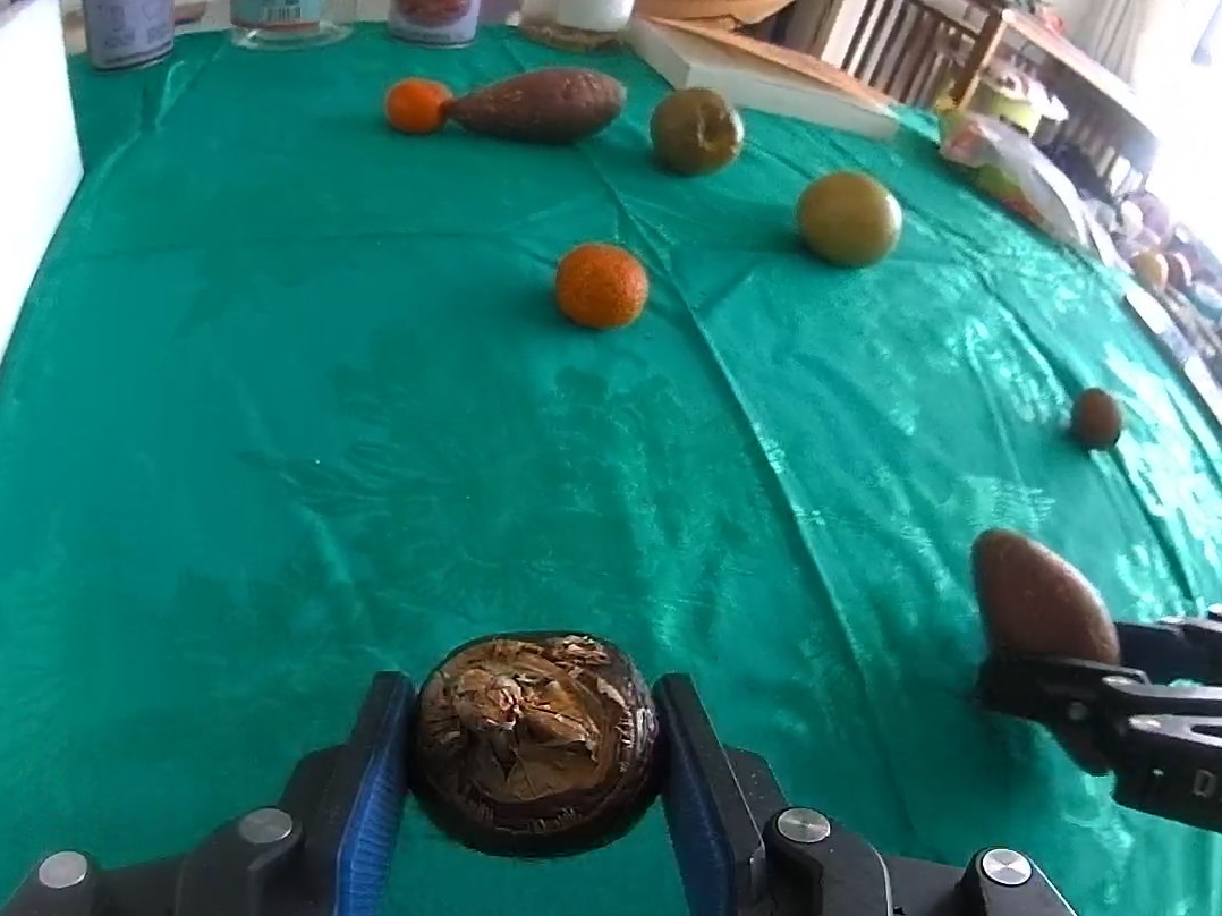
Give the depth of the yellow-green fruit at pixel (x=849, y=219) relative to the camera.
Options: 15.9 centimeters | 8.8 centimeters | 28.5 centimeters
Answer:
28.5 centimeters
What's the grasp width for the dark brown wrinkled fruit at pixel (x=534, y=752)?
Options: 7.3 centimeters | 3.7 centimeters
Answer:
3.7 centimeters
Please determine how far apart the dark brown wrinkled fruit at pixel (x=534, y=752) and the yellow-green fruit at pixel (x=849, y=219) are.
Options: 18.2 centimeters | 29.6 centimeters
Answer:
29.6 centimeters
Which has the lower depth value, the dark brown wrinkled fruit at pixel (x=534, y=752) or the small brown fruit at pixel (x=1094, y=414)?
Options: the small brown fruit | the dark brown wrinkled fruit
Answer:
the dark brown wrinkled fruit
